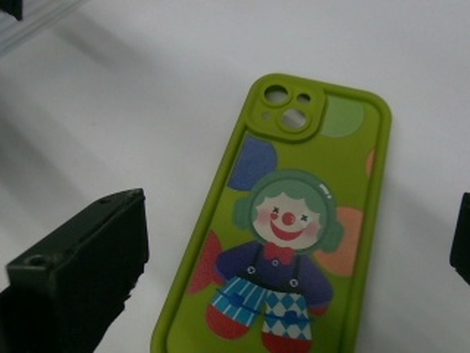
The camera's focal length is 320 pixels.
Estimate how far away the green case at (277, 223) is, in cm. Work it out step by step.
True span: about 7.4 cm
Opposite edges: (202, 210), (370, 241)
Span in the image = sqrt((370 - 202)^2 + (241 - 210)^2) = 171 px
Depth = focal length * true span / span in the image = 320 * 7.4 / 171 = 13.8 cm
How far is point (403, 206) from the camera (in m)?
0.152
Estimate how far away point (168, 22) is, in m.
0.216
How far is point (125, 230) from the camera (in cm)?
7.7
